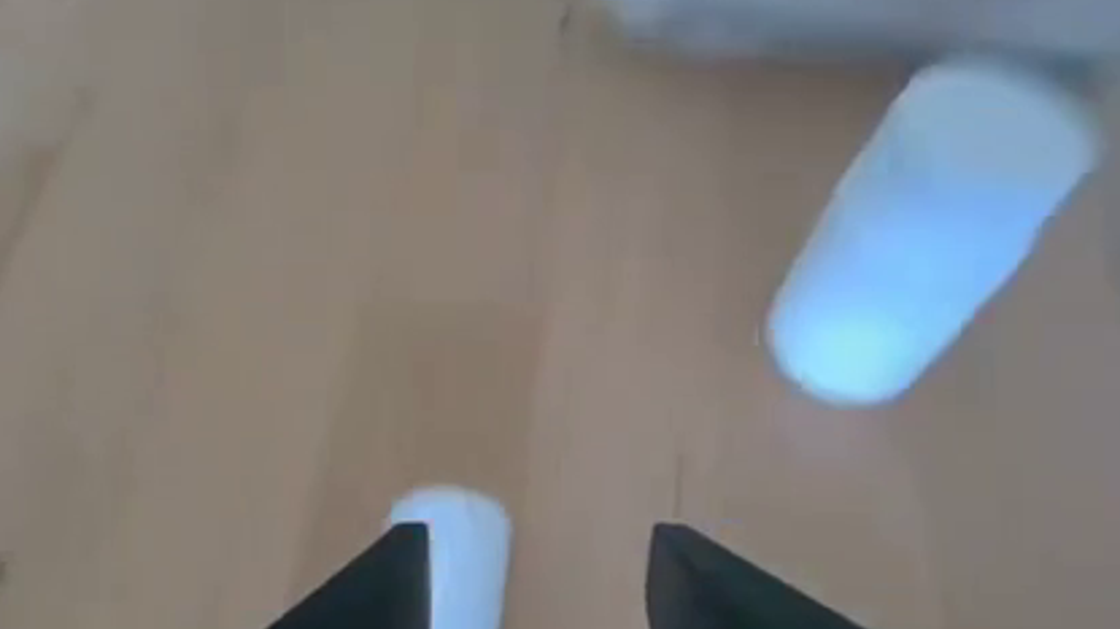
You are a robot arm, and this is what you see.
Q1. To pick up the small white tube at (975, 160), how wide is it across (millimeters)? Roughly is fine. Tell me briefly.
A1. 38 mm wide.

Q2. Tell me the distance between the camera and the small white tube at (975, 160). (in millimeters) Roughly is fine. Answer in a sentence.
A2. Its depth is about 160 mm.

